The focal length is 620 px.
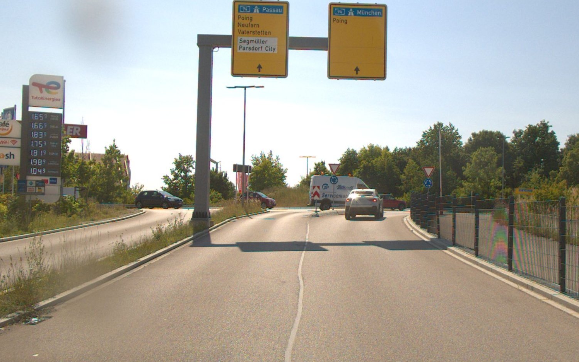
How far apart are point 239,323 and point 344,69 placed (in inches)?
754

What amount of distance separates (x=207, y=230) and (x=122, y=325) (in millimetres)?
16238

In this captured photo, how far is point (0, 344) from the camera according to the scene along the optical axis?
6.69m

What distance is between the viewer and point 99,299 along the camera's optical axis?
31.2 feet

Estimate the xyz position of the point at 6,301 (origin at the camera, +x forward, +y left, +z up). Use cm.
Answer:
(810, 358, -145)

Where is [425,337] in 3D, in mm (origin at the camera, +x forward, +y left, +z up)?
(6560, -1442, -1592)

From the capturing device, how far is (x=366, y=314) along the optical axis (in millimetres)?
7852

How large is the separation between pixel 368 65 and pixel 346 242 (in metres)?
9.26

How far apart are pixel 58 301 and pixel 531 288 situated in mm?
7219

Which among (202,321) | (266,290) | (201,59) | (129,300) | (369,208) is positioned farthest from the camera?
(369,208)

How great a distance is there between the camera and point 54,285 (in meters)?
9.76

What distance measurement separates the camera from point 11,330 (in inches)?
288

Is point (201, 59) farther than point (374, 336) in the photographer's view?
Yes

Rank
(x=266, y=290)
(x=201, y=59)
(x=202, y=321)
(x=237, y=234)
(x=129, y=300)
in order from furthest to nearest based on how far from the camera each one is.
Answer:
(x=201, y=59), (x=237, y=234), (x=266, y=290), (x=129, y=300), (x=202, y=321)

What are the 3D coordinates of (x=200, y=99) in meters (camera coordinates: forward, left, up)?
(25.77, 3.62, 3.18)

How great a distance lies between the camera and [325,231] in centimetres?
2331

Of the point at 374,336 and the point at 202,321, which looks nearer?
the point at 374,336

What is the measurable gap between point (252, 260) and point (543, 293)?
6.73 m

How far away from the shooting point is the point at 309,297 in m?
9.22

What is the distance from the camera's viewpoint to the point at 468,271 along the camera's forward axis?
1179 cm

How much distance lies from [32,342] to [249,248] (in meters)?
10.5

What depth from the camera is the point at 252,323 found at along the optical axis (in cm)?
739

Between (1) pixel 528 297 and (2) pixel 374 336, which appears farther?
(1) pixel 528 297
